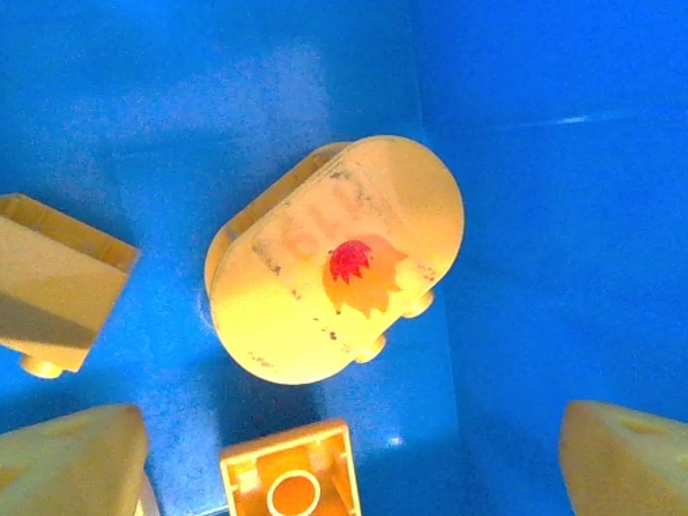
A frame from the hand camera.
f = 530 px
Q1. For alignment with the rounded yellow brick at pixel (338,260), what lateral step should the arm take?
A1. Around 0.3 cm left.

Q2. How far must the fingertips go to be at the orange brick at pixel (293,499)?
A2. Around 5.1 cm to the orange brick at pixel (293,499).

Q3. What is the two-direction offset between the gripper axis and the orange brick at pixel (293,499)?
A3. Aligning the claw with the orange brick at pixel (293,499) in the end effector's frame takes 1.4 cm left and 4.4 cm down.

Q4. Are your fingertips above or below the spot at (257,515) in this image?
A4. In the image, the fingertips are above the spot at (257,515).

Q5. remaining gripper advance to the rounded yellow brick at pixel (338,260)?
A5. I'd say 3.3 cm.

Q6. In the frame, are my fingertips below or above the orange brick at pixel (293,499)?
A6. In the frame, the fingertips are above the orange brick at pixel (293,499).

